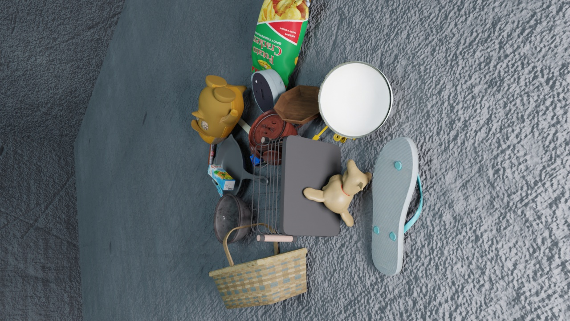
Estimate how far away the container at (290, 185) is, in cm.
92.0
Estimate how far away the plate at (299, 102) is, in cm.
100.2
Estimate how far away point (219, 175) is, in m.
1.230
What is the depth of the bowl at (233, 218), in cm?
118.6
